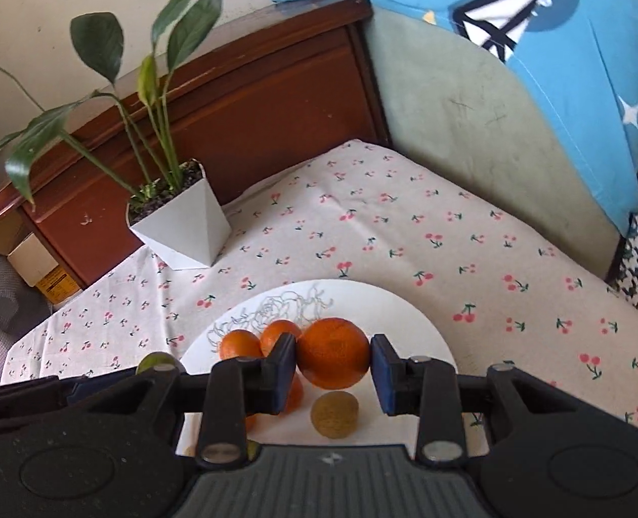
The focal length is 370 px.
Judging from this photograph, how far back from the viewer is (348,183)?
1.285 feet

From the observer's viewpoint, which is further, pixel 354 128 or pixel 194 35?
pixel 354 128

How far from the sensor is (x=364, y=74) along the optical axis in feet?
1.379

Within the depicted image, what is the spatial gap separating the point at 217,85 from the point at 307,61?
0.344 feet

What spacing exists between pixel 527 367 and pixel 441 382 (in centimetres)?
14.7

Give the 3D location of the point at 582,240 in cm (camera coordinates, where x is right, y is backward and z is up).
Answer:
(21.9, -25.9, 1.5)

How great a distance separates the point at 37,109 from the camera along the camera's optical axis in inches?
23.00

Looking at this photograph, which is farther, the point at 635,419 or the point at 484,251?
the point at 484,251

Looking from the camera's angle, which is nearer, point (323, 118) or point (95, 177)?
point (95, 177)

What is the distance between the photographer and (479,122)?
12.06 inches

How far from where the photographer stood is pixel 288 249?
349 mm

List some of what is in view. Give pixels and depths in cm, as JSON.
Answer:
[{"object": "big orange", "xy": [334, 352], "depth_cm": 12.7}, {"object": "brown kiwi", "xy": [335, 416], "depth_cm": 18.9}]

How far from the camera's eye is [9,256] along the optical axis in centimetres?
46.1

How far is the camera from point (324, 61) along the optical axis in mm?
390

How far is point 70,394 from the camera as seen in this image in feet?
0.545

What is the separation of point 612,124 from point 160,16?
34.9 centimetres

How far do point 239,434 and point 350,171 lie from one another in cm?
37.3

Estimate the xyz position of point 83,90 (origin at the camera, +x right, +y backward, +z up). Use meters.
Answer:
(-0.489, -0.609, 0.344)
